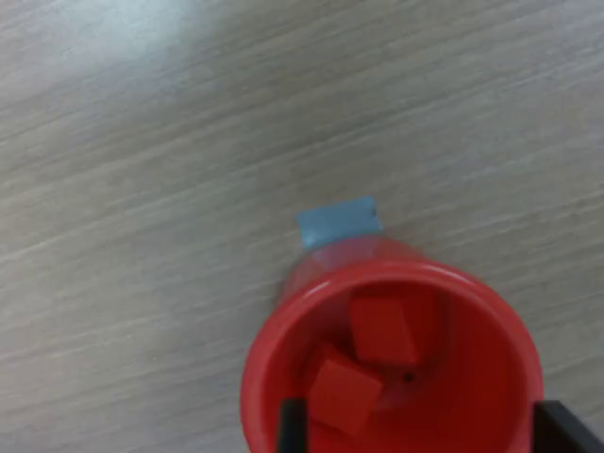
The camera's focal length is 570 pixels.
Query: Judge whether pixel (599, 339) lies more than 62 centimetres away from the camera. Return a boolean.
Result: false
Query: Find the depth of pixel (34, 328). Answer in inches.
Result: 10.0 inches
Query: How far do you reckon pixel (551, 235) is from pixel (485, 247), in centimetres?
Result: 2.8 centimetres
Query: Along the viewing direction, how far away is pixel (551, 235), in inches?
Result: 9.8 inches
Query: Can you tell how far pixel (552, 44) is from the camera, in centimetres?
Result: 23.2 centimetres
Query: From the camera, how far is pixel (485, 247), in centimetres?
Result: 25.0 centimetres
